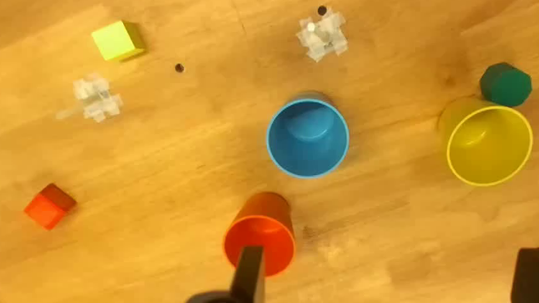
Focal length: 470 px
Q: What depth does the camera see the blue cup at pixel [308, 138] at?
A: Its depth is about 52.0 centimetres.
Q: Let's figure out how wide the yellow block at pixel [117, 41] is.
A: roughly 4.4 centimetres
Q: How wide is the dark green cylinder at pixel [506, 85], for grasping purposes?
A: Approximately 5.1 centimetres.
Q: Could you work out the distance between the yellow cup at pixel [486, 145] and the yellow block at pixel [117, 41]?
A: 39.2 centimetres
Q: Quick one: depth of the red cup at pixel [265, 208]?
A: Looks like 49.8 centimetres.
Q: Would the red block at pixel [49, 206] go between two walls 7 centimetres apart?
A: yes
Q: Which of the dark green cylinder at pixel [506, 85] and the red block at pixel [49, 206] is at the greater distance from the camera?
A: Looks like the red block.
